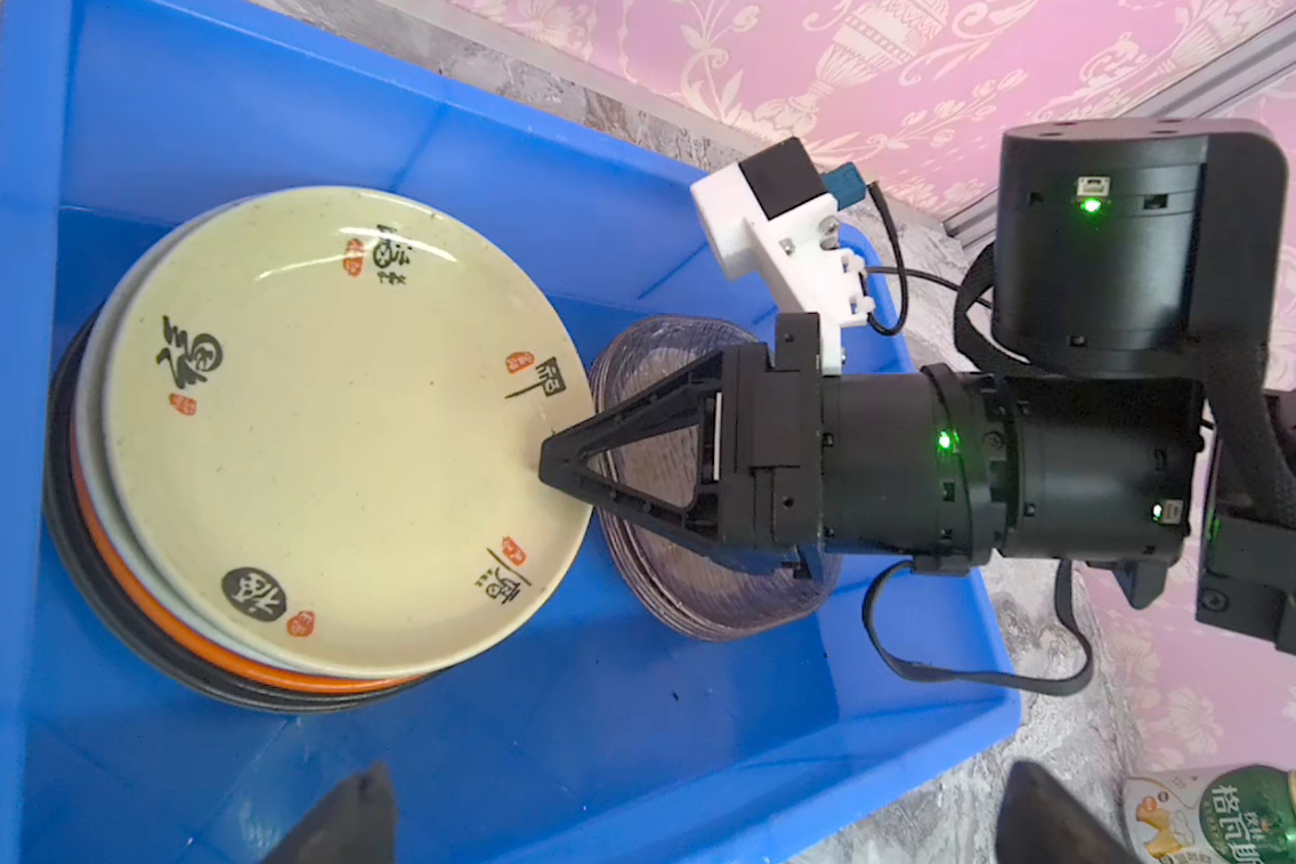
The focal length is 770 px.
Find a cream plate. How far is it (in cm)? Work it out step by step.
Pixel: (343, 376)
Endpoints: (338, 673), (353, 190)
Size in the image = √((353 − 338)² + (673 − 190)²) = 483 px
Real size ≈ 14.5 cm
Distance = focal length × real size / size in the image = 770 × 14.5 / 483 = 23.1 cm
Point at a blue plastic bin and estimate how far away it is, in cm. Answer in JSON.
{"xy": [617, 766], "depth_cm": 30.6}
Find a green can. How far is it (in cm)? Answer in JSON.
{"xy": [1218, 823], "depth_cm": 52.2}
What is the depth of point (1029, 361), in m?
0.222
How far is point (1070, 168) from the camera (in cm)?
19.6
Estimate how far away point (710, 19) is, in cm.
50.1
